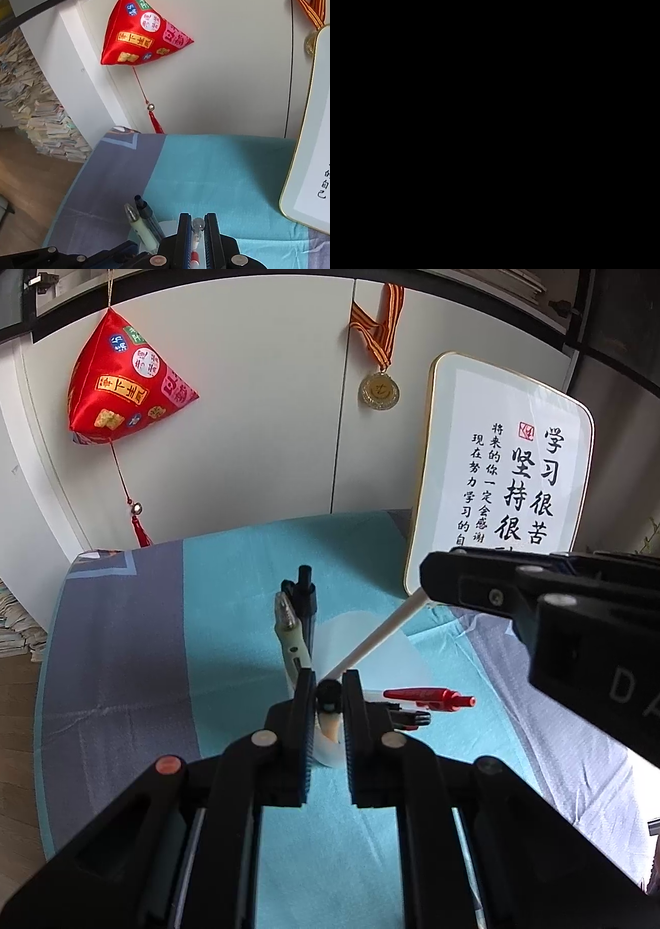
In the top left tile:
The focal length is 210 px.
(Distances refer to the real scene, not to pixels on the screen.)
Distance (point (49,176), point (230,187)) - 55.4 inches
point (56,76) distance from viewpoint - 25.6 inches
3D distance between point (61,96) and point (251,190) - 28.3 inches
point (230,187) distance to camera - 11.5 inches
